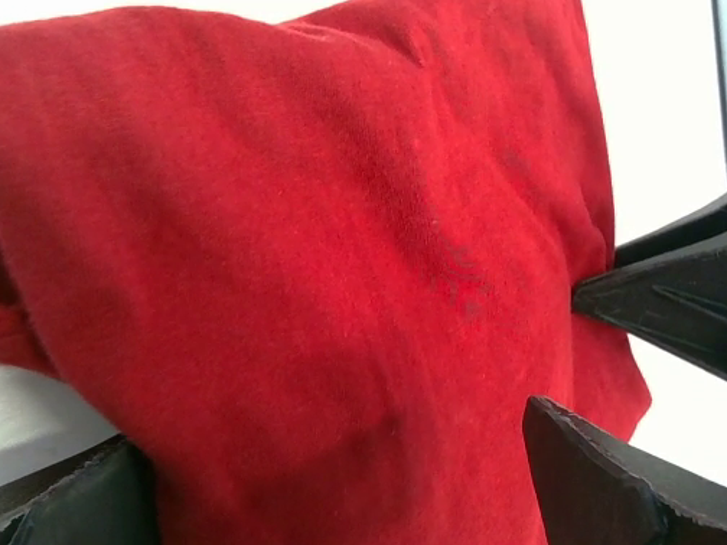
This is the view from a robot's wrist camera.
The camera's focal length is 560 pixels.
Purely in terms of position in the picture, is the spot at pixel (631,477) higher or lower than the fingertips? In the picture, the spot at pixel (631,477) appears lower than the fingertips.
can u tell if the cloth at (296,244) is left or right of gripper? With the gripper as reference, the cloth sits to the left.
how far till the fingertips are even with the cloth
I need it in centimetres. Looking down the gripper's axis, the fingertips are behind the cloth by 2.0 cm.
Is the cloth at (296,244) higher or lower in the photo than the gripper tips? The cloth at (296,244) is higher in the photo.
